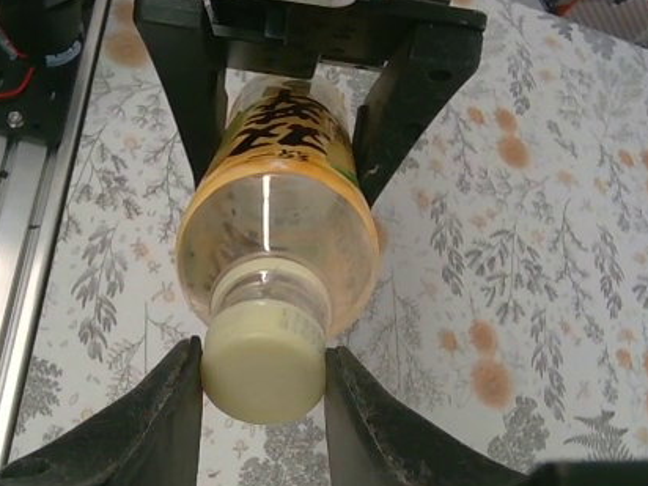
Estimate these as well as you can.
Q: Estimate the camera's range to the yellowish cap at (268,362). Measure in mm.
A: Somewhere near 138 mm.
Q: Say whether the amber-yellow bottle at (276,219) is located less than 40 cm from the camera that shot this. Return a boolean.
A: true
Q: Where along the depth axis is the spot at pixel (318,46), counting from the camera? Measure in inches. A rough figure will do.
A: The spot at pixel (318,46) sits about 9 in away.
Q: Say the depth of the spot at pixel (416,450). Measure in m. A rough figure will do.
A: The camera is 0.08 m from the spot at pixel (416,450).
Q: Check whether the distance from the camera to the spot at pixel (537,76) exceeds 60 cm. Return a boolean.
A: true
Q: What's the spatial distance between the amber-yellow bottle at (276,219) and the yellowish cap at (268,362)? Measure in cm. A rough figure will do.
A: That's roughly 5 cm.
